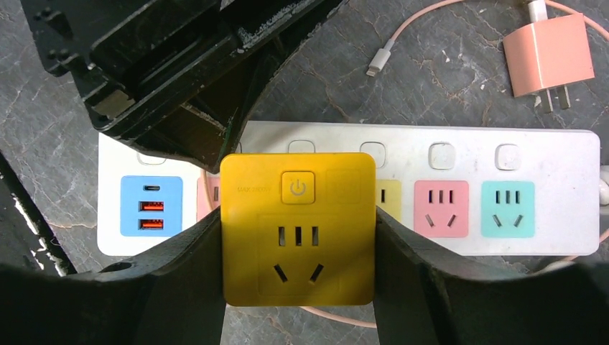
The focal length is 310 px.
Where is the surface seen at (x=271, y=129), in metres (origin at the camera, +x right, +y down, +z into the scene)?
(-0.018, -0.025, 0.179)

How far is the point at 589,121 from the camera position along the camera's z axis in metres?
0.222

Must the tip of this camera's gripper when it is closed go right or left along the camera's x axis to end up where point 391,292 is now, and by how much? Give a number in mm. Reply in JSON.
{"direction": "right", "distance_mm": 31}

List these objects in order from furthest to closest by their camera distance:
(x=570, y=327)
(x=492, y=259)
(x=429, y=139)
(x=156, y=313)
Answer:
(x=492, y=259)
(x=429, y=139)
(x=156, y=313)
(x=570, y=327)

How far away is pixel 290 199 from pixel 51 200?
17.8 cm

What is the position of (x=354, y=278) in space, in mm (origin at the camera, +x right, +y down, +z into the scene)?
(19, 39, 117)

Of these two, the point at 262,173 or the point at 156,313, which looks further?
the point at 262,173

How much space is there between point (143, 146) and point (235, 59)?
45 millimetres

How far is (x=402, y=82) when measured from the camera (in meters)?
0.213

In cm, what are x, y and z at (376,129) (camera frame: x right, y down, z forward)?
(4.3, -2.6, 18.1)

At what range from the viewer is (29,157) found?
19.7 centimetres

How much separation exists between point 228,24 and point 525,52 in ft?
0.653

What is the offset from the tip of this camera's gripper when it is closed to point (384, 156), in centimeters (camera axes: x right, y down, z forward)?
(4.9, -2.7, 3.2)

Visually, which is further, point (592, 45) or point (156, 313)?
point (592, 45)

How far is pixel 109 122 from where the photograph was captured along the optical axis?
0.301ft

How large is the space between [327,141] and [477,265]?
0.115 meters

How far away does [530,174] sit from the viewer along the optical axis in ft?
0.612

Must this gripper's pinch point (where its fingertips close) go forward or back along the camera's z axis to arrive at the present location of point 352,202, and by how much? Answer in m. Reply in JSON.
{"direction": "back", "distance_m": 0.034}

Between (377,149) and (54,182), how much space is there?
205mm

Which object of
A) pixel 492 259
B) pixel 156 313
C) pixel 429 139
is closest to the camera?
pixel 156 313

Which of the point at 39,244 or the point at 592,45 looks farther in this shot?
the point at 592,45

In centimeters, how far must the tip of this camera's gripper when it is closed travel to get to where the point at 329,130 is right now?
5.4

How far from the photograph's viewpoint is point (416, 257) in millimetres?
83

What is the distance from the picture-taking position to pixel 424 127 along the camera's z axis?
18.3 cm

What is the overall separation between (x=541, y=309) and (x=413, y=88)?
7.58 inches

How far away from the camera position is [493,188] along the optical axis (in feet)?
0.607

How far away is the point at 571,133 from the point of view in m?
0.188
